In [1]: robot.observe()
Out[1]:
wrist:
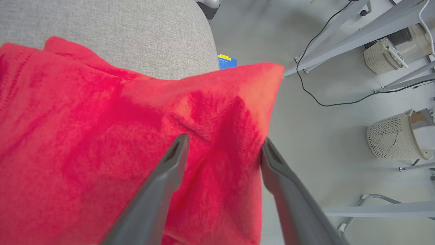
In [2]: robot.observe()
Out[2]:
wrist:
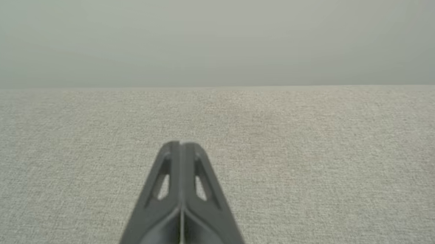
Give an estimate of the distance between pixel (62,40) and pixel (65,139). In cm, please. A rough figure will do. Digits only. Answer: 39
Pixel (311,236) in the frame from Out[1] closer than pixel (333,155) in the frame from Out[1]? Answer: yes
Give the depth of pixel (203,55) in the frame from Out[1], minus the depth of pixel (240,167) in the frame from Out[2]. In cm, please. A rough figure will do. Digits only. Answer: -5
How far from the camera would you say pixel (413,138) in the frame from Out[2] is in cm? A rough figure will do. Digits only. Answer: 36
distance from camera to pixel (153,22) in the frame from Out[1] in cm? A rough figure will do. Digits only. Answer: 23
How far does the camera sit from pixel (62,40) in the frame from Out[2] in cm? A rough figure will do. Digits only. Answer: 67
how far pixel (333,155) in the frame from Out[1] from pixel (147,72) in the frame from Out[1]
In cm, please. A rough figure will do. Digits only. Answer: 107
